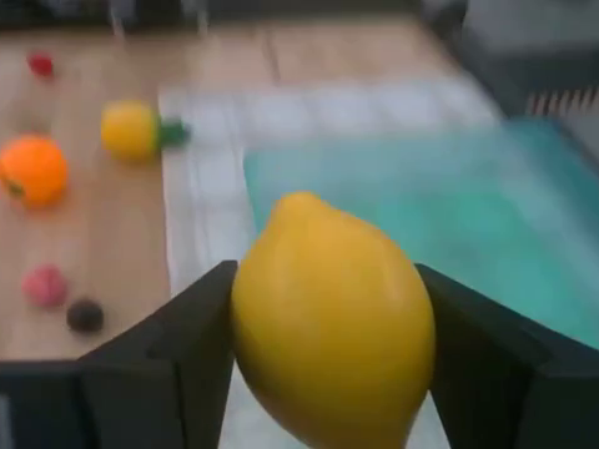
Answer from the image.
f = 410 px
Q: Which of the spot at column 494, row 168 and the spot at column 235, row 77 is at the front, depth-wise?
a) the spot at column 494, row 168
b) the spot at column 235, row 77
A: a
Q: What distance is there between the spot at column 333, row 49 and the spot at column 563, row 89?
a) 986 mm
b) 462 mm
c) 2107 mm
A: c
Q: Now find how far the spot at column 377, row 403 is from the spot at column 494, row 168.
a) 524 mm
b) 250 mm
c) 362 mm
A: c
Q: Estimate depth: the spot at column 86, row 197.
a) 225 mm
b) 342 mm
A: b
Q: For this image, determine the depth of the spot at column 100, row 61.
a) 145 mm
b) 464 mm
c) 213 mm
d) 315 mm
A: b
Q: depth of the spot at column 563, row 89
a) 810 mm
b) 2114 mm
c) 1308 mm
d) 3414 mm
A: b
